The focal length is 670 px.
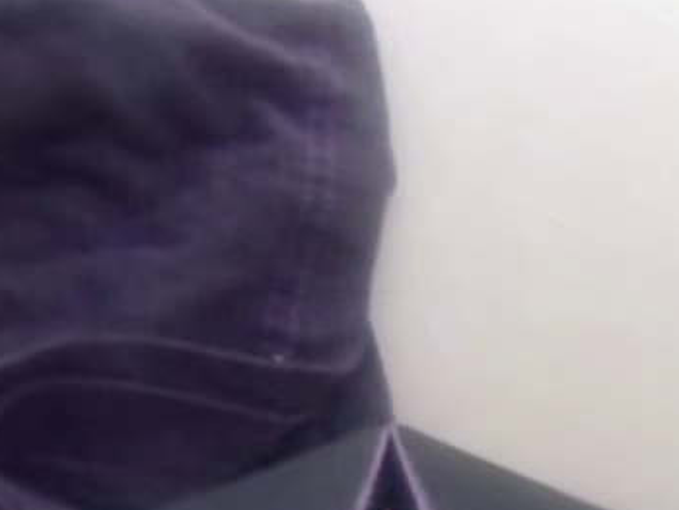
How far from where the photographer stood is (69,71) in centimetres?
18.4

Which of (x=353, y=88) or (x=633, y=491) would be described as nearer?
(x=633, y=491)

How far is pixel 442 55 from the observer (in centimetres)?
20.7

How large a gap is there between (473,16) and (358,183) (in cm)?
7.8

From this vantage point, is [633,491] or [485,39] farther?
[485,39]

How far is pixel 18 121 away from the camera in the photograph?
185 millimetres

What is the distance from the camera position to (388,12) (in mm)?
212

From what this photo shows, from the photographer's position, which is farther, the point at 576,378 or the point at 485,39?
the point at 485,39

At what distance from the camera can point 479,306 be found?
0.182 metres

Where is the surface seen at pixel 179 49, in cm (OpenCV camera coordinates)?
(-4.7, -6.0, 18.5)

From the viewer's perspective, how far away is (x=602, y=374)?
0.174 meters

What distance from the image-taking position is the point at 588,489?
0.541 ft

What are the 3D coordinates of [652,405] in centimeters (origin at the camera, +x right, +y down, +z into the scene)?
(8.8, 4.3, 17.1)

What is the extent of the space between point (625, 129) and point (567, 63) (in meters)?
0.030

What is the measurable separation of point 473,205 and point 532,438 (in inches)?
2.70

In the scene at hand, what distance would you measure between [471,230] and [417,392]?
0.160ft

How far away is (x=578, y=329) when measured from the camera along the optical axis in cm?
17.9

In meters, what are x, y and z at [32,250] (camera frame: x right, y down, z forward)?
(-0.090, -0.002, 0.182)

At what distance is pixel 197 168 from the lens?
7.24 inches

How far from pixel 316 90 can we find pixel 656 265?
0.113 meters

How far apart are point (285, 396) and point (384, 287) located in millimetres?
40
